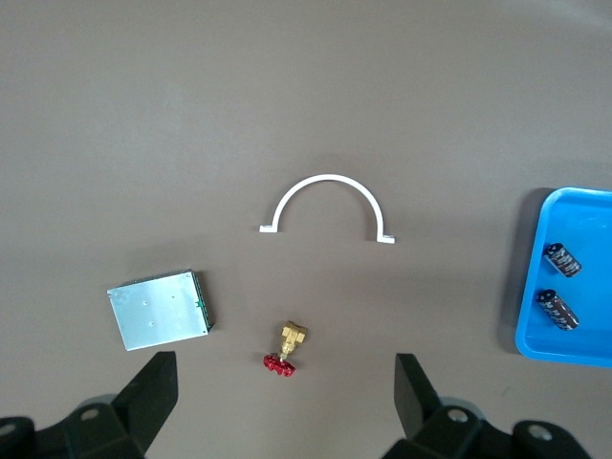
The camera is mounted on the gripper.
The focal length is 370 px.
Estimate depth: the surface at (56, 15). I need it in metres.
0.520 m
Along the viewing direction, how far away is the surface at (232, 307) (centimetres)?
58.2 cm
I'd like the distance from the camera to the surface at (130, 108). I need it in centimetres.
53.8 cm
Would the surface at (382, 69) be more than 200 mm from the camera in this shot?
yep
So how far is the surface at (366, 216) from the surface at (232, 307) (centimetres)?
25.1 cm
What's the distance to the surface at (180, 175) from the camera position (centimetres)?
55.2 cm
